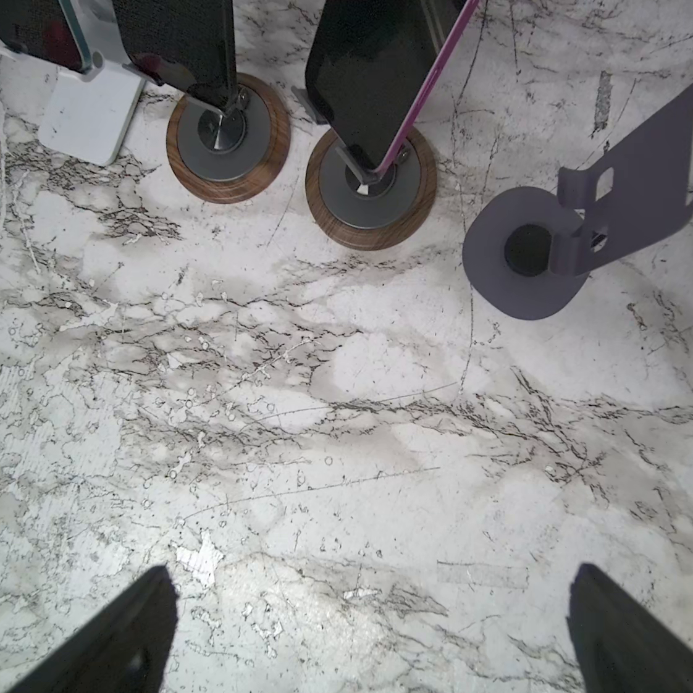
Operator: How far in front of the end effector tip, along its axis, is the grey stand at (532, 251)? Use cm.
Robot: 21.4 cm.
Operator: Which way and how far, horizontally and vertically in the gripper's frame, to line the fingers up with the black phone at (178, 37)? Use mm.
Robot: To center the black phone at (178, 37) on the tool axis, the gripper moves 98 mm to the left and 130 mm up.
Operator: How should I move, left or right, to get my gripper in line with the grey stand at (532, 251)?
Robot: Right, that's it.
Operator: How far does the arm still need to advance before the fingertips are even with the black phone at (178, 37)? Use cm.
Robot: 20.7 cm along the approach axis.
